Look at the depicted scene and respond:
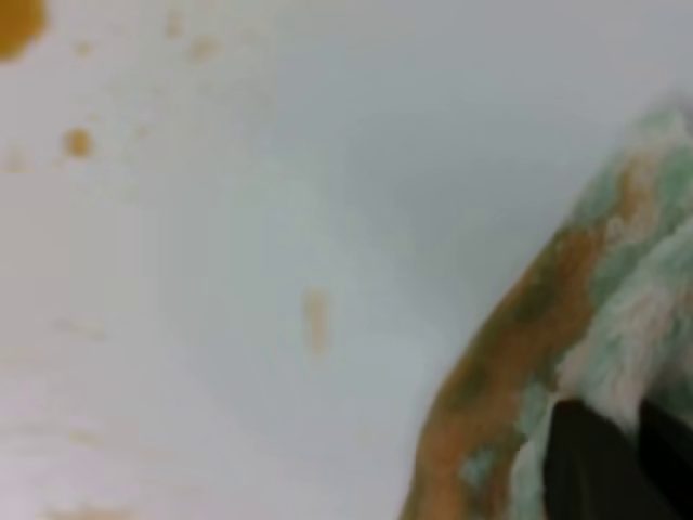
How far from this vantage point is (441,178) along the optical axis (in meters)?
0.157

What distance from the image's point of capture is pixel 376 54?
0.526 feet

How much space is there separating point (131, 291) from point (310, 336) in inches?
1.77

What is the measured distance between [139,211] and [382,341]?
6.7 cm

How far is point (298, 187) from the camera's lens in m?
0.159

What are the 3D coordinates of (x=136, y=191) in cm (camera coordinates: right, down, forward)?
(-4.8, -2.2, 16.2)

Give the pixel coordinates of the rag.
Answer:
[540,315]

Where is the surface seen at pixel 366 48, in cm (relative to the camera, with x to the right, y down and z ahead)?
(0.8, -5.6, 16.1)

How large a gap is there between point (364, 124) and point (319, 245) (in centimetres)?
3.1

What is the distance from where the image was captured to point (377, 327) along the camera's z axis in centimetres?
15.6

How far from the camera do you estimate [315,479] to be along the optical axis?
15.5 cm

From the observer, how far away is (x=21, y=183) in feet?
0.541

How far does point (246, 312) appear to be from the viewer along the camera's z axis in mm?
158

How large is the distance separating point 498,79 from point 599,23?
2.9 centimetres

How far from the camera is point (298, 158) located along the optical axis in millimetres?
160
